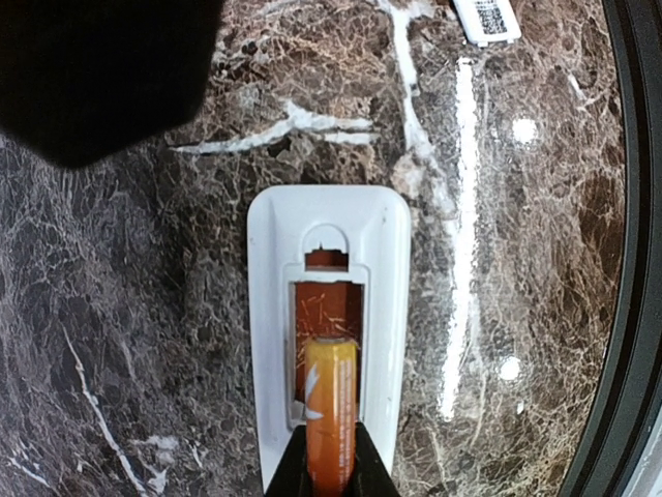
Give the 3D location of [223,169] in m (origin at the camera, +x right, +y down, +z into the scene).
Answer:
(-0.034, -0.028, 0.118)

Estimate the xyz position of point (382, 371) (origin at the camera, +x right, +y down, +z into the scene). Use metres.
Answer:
(0.018, 0.037, 0.103)

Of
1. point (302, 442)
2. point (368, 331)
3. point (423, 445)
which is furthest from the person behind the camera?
point (423, 445)

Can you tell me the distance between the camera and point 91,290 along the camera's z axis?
12.6 cm

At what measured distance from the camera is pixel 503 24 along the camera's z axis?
10.3 cm

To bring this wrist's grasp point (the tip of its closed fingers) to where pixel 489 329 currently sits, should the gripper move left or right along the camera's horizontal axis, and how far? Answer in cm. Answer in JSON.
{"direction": "right", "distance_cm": 5.9}

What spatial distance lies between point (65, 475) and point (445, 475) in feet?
0.69

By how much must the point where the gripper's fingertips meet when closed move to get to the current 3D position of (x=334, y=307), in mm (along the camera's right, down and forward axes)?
(1, -37, 11)

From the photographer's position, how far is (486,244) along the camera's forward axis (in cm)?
11.5

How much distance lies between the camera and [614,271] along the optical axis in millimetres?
112

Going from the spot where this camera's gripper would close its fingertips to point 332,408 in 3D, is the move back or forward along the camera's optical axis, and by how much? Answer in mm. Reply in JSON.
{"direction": "back", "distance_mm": 29}

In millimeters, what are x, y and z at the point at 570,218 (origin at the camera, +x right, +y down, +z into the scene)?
(94, -12, 112)

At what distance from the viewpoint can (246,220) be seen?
119 mm

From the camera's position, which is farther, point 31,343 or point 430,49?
point 31,343

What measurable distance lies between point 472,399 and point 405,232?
7.4cm

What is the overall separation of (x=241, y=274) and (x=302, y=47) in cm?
8.4

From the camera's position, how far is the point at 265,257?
3.99 inches

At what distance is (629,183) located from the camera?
108 millimetres

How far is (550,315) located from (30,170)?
0.762 feet

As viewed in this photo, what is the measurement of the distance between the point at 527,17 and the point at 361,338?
0.452 ft

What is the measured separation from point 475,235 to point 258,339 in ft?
0.26

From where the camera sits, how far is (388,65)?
11.0cm

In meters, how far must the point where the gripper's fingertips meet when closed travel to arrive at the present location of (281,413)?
0.02

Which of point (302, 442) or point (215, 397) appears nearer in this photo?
point (302, 442)

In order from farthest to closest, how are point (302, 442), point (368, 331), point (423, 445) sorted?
point (423, 445)
point (368, 331)
point (302, 442)

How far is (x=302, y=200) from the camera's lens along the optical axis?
9.8 centimetres

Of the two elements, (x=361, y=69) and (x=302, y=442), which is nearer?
(x=302, y=442)
